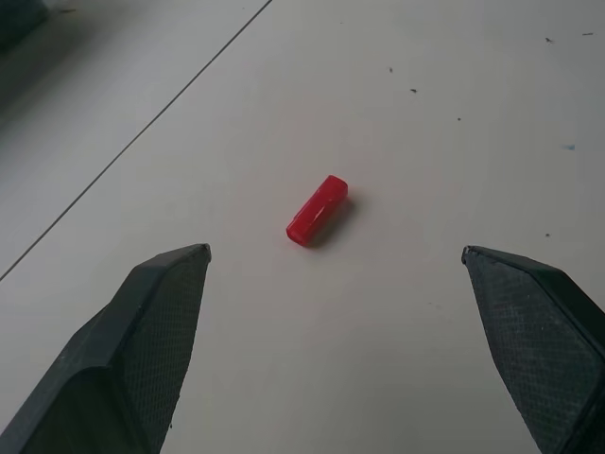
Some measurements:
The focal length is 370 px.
Give me the range from the camera to the cap @ (318, 209). Reply in plain English. -> The cap @ (318, 209) sits about 6.0 in away.
Give the depth of the surface at (546, 280) relative to the camera. Reply in plain English. -> Somewhere near 2.8 in.
depth from camera for the surface at (370, 268)
Reply in plain English. -> 5.6 in.
Does the surface at (319, 280) fall at a range of less than 10 in from the camera? True or false? -> True.
Depth of the surface at (476, 297) from the viewer? Reply in plain English. -> About 3.8 in.
What depth would a depth sensor at the camera report for the surface at (554, 274)? Reply in plain English. -> I'd estimate 2.9 in.
What is the depth value of the surface at (58, 231)? Reply in plain English. -> 6.4 in or so.
how far between the surface at (319, 280) and the cap @ (318, 209)
Reply in plain English. -> I get 1.2 in.
